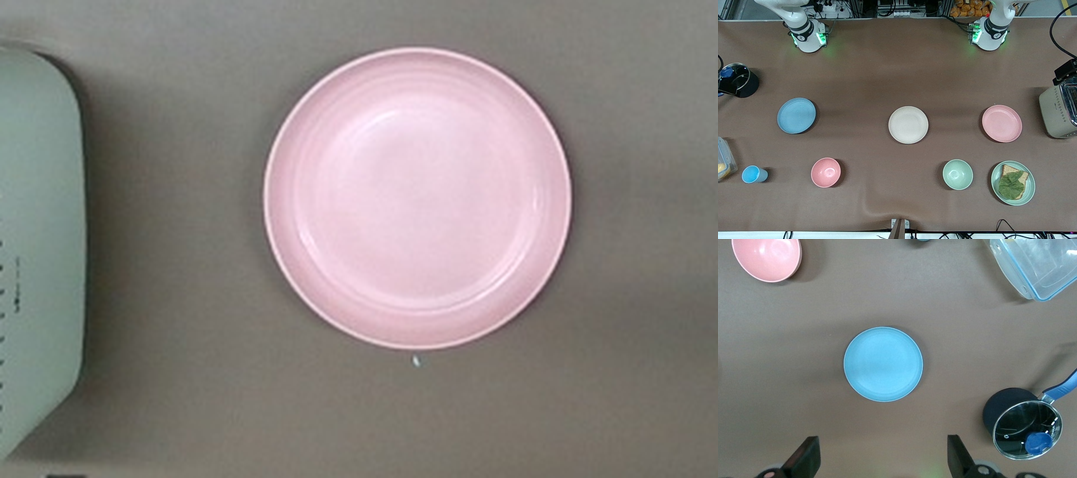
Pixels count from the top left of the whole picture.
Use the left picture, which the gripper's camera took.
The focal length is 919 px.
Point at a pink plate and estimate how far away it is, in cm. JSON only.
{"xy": [414, 198], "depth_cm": 61.5}
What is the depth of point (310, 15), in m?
0.599
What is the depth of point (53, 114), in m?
0.554
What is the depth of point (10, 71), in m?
0.529
